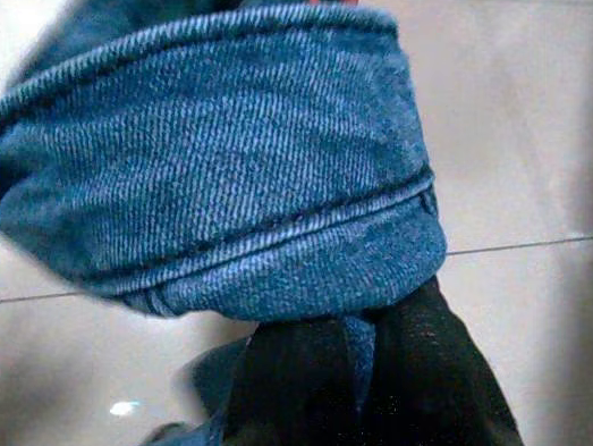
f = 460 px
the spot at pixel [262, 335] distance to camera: 70mm
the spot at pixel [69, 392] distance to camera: 583mm
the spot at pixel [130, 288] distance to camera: 73mm
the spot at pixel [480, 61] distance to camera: 859mm
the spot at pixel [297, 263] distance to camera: 68mm
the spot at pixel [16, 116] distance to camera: 73mm
